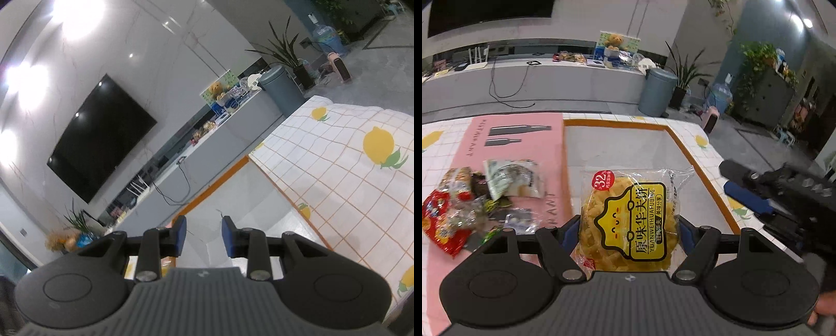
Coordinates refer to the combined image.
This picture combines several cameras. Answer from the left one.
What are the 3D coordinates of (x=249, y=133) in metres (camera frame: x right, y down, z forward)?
(0.377, -0.339, 1.570)

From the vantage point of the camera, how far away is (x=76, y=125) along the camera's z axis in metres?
1.521

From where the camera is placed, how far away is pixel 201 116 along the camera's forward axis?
69.36 inches

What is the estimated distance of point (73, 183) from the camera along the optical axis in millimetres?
1719

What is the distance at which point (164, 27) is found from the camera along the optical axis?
137.5cm

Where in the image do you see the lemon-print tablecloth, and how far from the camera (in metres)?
[336,181], 0.290 metres

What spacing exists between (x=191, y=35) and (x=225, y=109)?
0.790 meters

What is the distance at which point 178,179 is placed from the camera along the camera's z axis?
1.657 meters

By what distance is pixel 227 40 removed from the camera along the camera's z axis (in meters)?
1.484

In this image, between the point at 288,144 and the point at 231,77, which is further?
the point at 231,77

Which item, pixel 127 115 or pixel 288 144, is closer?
pixel 288 144

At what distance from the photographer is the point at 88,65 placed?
1398 millimetres

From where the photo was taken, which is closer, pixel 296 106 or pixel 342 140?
pixel 342 140

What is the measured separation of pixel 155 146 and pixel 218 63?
97.1 cm

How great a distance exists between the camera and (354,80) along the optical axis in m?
1.020

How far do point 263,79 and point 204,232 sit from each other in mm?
1291

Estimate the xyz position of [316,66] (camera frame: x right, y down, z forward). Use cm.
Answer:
(119.3, -113.8, 156.7)

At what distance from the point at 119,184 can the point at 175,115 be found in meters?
0.910
